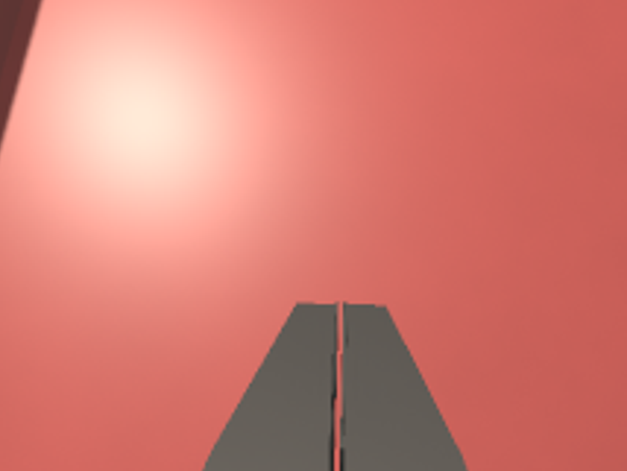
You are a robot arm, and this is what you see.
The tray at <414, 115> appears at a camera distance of 8.7 inches.
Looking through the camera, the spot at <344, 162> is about 8.5 inches away.
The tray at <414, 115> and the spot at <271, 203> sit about 2.1 inches from each other.
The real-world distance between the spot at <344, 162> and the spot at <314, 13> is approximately 2.0 inches.
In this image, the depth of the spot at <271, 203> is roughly 8.4 inches.
